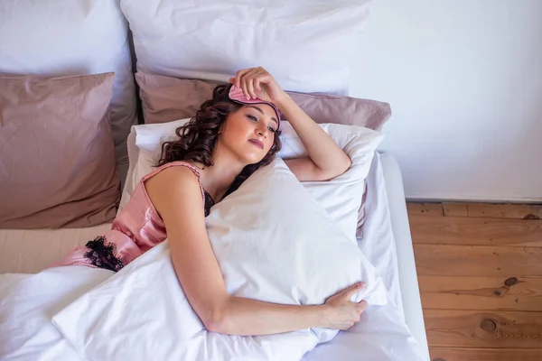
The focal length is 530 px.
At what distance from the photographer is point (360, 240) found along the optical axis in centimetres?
142

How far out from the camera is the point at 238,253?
110 cm

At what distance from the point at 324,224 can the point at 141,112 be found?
0.87 metres

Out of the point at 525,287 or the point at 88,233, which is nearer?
the point at 88,233

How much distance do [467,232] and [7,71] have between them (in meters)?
1.61

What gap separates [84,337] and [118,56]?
85 centimetres

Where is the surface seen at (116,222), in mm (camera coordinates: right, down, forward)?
(-377, 103, 1288)

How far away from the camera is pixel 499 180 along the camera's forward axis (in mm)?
1916

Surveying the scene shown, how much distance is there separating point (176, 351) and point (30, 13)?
3.24ft

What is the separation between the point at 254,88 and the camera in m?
1.27

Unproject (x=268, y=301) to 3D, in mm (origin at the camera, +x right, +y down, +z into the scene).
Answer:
(-5, 247, 1070)

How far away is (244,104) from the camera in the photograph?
1.29 metres

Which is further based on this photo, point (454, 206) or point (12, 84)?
point (454, 206)

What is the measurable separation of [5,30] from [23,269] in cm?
64

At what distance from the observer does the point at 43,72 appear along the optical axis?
1.49 m

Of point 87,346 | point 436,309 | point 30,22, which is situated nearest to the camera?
point 87,346

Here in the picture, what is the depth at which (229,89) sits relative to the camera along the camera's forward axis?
132 centimetres

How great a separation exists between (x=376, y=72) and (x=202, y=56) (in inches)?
20.8

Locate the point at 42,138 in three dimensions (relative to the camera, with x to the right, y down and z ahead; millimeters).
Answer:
(-609, -112, 1405)

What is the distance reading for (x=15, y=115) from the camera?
1.39 metres

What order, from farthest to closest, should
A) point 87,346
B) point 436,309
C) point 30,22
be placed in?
point 436,309 > point 30,22 > point 87,346

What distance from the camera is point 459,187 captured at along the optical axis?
1.96 m

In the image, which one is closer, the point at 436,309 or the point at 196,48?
the point at 196,48
